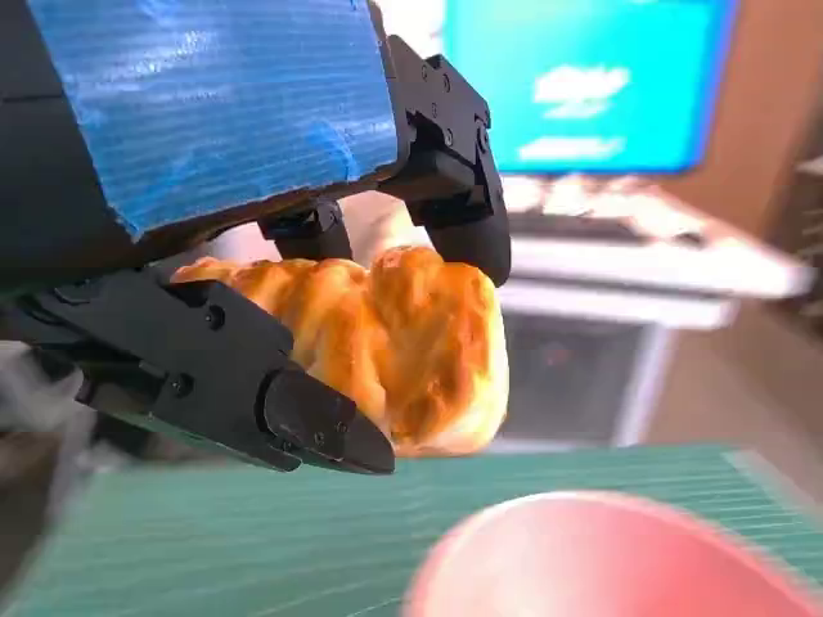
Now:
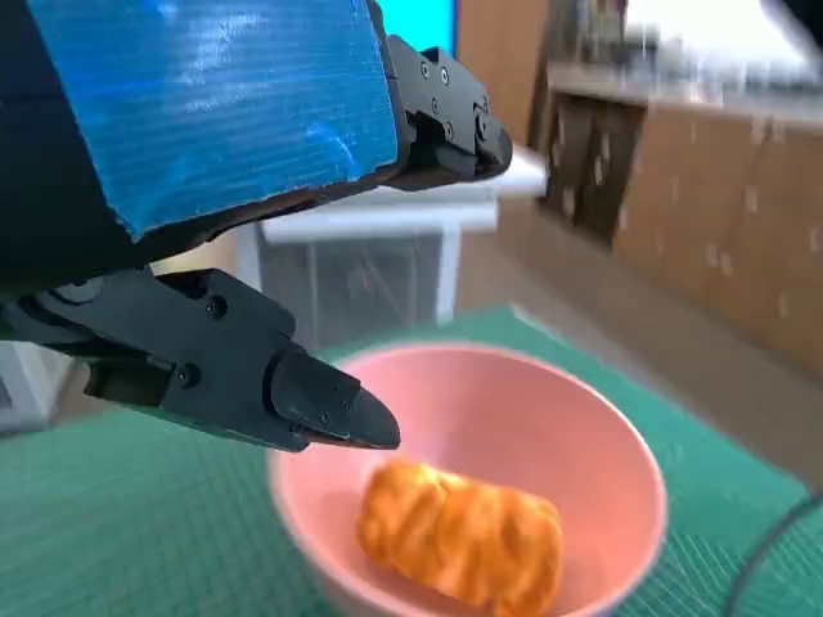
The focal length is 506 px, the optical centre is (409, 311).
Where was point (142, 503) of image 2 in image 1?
[229, 586]
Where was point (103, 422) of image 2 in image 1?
[224, 479]
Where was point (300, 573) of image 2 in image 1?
out of view
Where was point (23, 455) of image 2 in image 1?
[150, 498]
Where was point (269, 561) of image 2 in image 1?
out of view
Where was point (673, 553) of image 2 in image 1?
out of view
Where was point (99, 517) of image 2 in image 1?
[188, 591]
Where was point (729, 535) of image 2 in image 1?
out of view
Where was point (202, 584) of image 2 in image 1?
out of view
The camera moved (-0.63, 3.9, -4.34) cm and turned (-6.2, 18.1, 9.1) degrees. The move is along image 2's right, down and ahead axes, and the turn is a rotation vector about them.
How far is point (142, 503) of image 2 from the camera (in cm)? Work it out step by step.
In image 1: (229, 586)
Lens distortion: small
With the camera's turn undone = (229, 586) rotated by (6.2, -18.1, -9.1) degrees = (88, 597)
Parallax in y = 597 − 503 = 94 px
Pixels from centre = 597 − 311 = 286 px
Depth = (focal length × move down − pixels from centre × move ahead) / parallax = (506 × 3.9 − 286 × (-4.34)) / 94 = (1973.4 − (-1241.24)) / 94 = 3214.64 / 94 = 34.2 cm
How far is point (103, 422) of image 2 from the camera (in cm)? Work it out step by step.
In image 1: (224, 479)
Lens distortion: small
With the camera's turn undone = (224, 479) rotated by (6.2, -18.1, -9.1) degrees = (55, 488)
Parallax in y = 488 − 422 = 66 px
Pixels from centre = 488 − 311 = 177 px
Depth = (focal length × move down − pixels from centre × move ahead) / parallax = (506 × 3.9 − 177 × (-4.34)) / 66 = (1973.4 − (-768.18)) / 66 = 2741.58 / 66 = 41.5 cm
